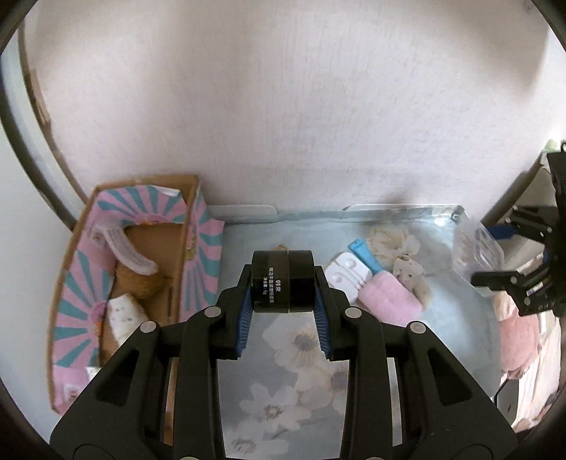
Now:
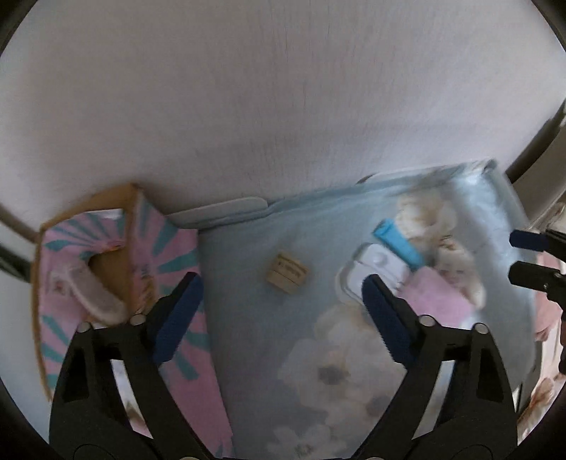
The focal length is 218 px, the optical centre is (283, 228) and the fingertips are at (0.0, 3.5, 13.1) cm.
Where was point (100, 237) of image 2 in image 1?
[147, 210]
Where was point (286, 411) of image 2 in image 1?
[264, 368]
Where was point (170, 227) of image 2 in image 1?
[207, 215]
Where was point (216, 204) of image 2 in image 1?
[243, 205]
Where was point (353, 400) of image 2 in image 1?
[320, 369]
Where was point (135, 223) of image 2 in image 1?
[194, 200]
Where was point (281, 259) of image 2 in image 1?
[281, 251]
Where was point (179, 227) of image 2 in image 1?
[211, 217]
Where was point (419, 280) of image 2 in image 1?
[377, 279]
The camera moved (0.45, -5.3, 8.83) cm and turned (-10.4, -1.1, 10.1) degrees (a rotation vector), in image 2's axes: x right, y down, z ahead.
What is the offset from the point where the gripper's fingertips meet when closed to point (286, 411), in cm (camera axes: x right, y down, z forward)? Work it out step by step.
Same point in image 1: (264, 368)
Lens distortion: too large to triangulate
Depth by eye ~ 15.6 cm
Right of the camera ~ 0.3 cm
Down from the camera ~ 17.7 cm
Offset = (right, down, depth) - fingertips = (0.3, 17.7, 15.6) - (0.0, 3.5, 13.1) = (0.3, 14.2, 2.5) cm
Is that point where the fingertips would close? no
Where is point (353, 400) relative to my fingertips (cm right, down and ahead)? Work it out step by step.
Same point in image 1: (320, 369)
Lens distortion: too large to triangulate
Depth by eye ~ 15.5 cm
Right of the camera ~ 6.9 cm
Down from the camera ~ 16.7 cm
Offset = (right, down, depth) - fingertips = (6.9, 16.7, 15.5) - (0.0, 3.5, 13.1) = (6.9, 13.2, 2.4) cm
Is that point where the fingertips would close? no
